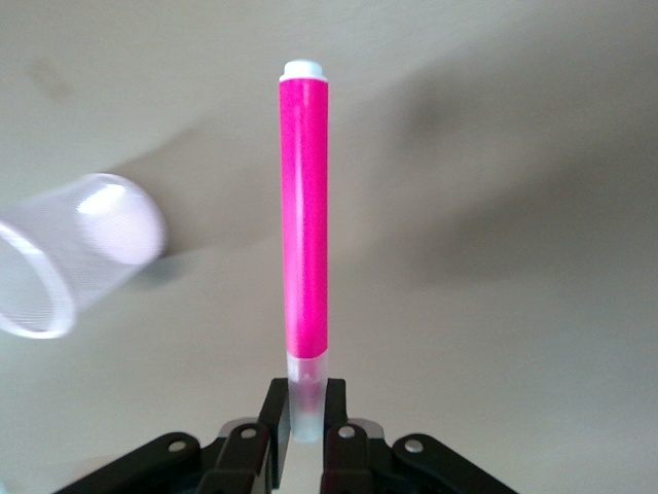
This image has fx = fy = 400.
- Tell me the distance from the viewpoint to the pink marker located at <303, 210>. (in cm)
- 12.0 cm
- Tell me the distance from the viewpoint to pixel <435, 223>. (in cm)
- 24.9 cm
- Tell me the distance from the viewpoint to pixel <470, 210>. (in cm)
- 23.8 cm
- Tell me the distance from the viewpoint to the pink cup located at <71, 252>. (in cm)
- 24.6 cm
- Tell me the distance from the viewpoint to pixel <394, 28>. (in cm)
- 20.5 cm
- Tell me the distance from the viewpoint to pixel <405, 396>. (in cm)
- 32.4 cm
